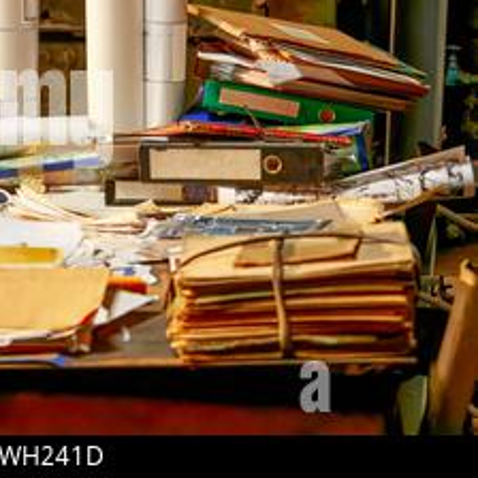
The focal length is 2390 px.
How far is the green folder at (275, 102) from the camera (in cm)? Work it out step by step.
Edge pixels: (200, 91), (369, 120)
Physical size ≈ 32.7 cm
Apparent size = √((369 − 200)² + (120 − 91)²) = 171 px
Distance from the camera = focal length × physical size ÷ apparent size = 2390 × 32.7 ÷ 171 = 457.0 cm
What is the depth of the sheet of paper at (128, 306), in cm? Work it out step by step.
Edge pixels: (93, 326), (157, 296)
Physical size ≈ 9.6 cm
Apparent size = √((157 − 93)² + (326 − 296)²) = 71 px
Distance from the camera = focal length × physical size ÷ apparent size = 2390 × 9.6 ÷ 71 = 323.2 cm
